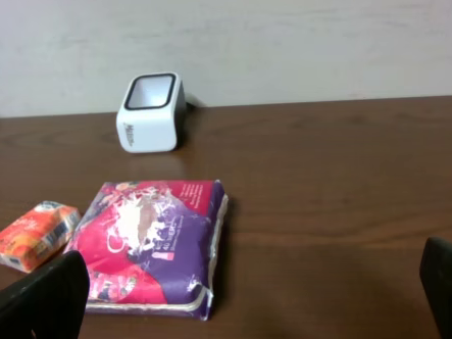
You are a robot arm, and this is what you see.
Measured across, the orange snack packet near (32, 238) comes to 2.0 inches.
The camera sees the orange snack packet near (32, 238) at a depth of 12.7 inches.
